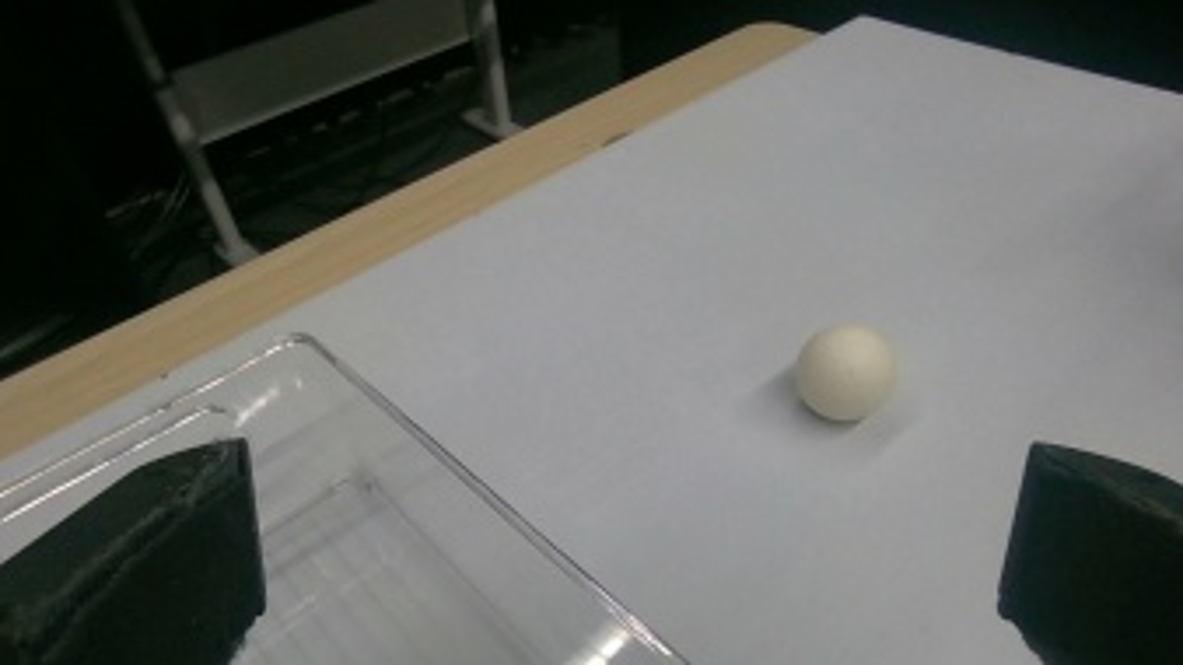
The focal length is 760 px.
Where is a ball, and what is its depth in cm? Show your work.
Position in the image: (845, 372)
Edge pixels: (806, 411), (880, 337)
Size in the image = sqrt((880 - 806)^2 + (411 - 337)^2) = 105 px
True size: about 4.1 cm
Depth = focal length * true size / size in the image = 760 * 4.1 / 105 = 29.7 cm
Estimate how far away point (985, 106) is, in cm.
50.1
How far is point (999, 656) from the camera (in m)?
0.25
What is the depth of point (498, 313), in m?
0.39
